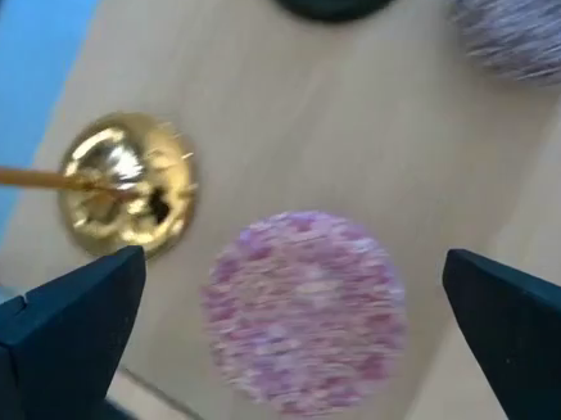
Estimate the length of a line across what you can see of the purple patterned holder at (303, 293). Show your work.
Real size ≈ 5.8 cm
Edge pixels: (205, 321), (403, 306)
Apparent size = √((403 − 205)² + (321 − 306)²) = 199 px
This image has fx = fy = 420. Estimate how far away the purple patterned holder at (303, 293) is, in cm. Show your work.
Depth = focal length × real size / apparent size = 420 × 5.8 / 199 = 12.2 cm
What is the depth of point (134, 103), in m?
0.18
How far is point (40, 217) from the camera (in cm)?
19.2
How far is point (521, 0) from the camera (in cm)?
11.2
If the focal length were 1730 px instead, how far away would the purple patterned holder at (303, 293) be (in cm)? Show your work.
Depth = focal length × real size / apparent size = 1730 × 5.8 / 199 = 50.4 cm
